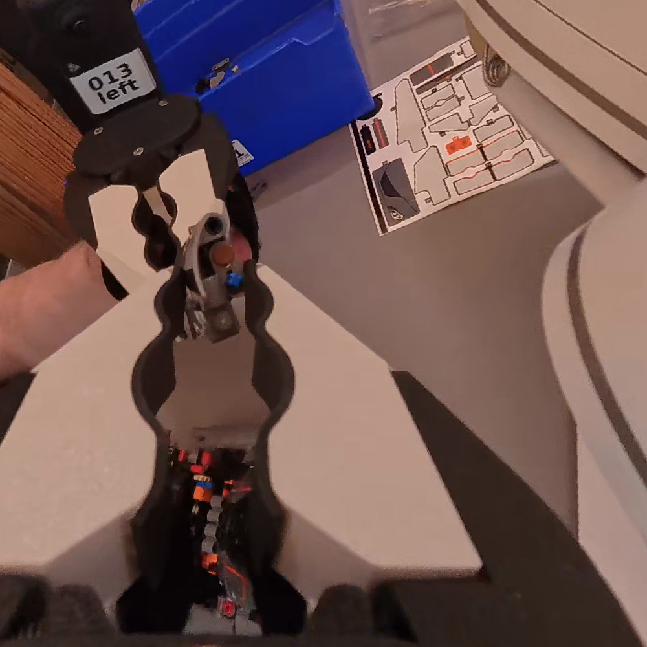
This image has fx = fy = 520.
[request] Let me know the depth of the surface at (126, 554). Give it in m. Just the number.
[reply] 0.066
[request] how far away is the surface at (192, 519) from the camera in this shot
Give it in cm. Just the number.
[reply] 33.3
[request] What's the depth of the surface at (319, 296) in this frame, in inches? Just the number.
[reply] 15.8
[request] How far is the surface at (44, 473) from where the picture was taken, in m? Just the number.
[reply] 0.067
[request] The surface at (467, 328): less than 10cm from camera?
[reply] No
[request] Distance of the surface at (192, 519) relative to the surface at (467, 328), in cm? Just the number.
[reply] 21.2
